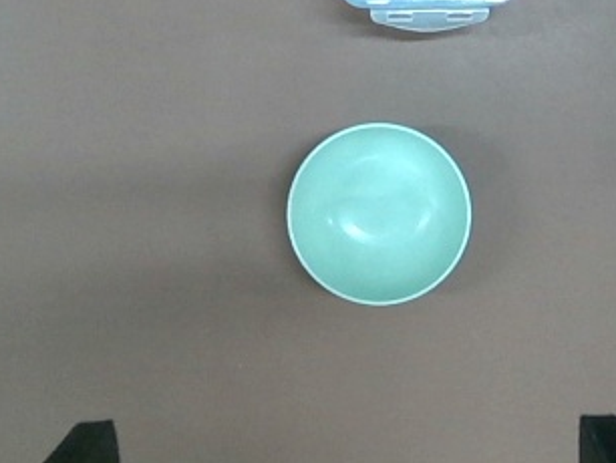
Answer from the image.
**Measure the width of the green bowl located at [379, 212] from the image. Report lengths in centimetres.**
About 14.1 centimetres, judging by the image.

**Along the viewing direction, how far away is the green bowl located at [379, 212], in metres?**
Looks like 0.614 metres.

